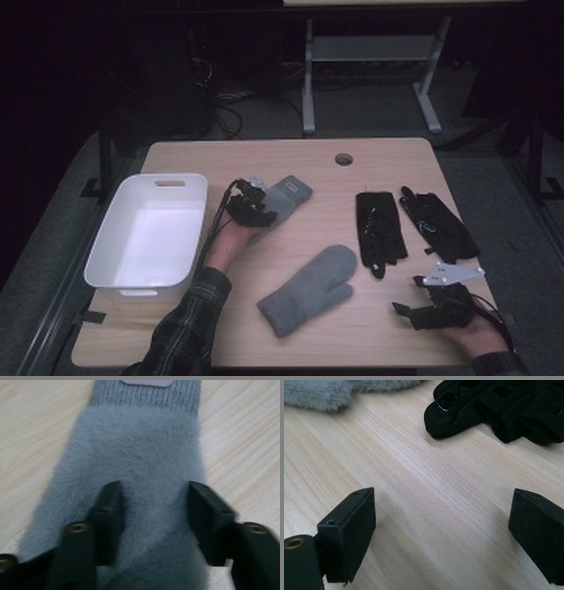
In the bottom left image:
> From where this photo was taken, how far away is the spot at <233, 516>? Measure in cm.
Approximately 7 cm
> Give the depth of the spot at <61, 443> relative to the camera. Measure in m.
Approximately 0.15 m
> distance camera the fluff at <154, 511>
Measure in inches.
Approximately 4 in
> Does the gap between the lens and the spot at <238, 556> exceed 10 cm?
No
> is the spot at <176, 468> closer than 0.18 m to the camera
Yes
